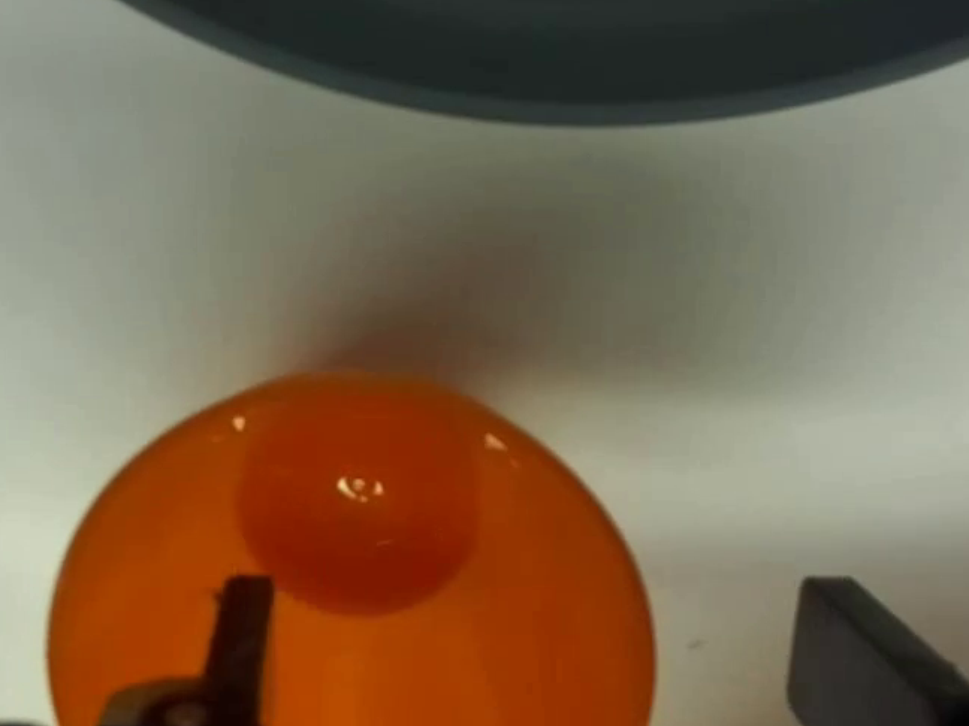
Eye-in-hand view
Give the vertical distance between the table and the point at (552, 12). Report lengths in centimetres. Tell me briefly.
Its height is 4.1 centimetres.

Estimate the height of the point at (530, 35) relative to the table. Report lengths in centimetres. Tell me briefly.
It's 4.6 centimetres up.

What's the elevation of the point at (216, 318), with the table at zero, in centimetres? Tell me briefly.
It's 0.0 centimetres up.

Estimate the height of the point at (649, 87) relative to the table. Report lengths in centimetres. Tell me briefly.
Its height is 5.9 centimetres.

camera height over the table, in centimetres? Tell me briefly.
It's 20.8 centimetres up.

